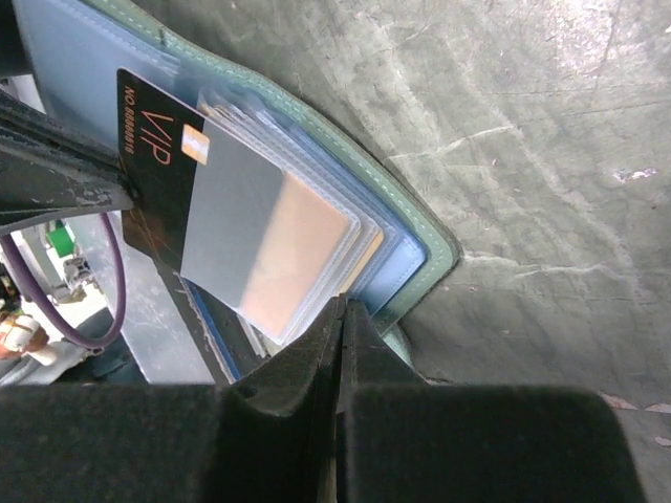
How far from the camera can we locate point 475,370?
5.09 inches

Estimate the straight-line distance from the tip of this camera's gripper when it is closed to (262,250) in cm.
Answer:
3.3

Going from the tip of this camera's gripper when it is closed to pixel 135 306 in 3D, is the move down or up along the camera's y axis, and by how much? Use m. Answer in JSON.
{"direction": "down", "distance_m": 0.041}

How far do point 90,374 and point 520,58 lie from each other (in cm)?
109.2

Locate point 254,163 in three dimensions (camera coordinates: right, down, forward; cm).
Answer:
(-2.3, -2.4, 12.9)

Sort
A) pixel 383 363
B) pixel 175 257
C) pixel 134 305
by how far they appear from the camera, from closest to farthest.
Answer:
pixel 383 363 → pixel 175 257 → pixel 134 305

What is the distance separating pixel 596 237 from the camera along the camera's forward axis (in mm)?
86

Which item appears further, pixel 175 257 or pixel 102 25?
pixel 175 257

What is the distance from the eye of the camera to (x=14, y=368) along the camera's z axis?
0.943 m

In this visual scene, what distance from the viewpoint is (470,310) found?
121 millimetres

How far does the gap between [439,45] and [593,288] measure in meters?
0.061

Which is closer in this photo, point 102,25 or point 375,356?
point 375,356

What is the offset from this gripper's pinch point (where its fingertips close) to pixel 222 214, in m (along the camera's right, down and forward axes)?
(-0.040, -0.030, 0.000)

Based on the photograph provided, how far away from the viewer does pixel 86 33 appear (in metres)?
0.135

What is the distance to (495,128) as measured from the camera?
9.3 cm

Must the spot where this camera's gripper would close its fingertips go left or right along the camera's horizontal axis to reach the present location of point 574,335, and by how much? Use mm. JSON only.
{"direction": "right", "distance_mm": 50}

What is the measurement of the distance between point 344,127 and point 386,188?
0.077 ft

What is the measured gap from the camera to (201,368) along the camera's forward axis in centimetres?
38.0

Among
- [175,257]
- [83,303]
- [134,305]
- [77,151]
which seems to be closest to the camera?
[77,151]

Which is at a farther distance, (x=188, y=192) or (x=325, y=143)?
(x=188, y=192)

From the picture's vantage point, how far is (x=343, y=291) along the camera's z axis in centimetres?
14.5

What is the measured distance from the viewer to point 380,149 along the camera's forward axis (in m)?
0.123

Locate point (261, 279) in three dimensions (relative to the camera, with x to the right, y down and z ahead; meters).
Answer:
(-0.026, 0.010, 0.164)

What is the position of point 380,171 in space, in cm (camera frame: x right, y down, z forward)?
(1.2, -2.2, 12.2)

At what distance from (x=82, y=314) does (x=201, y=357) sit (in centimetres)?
84.8

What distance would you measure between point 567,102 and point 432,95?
0.103ft
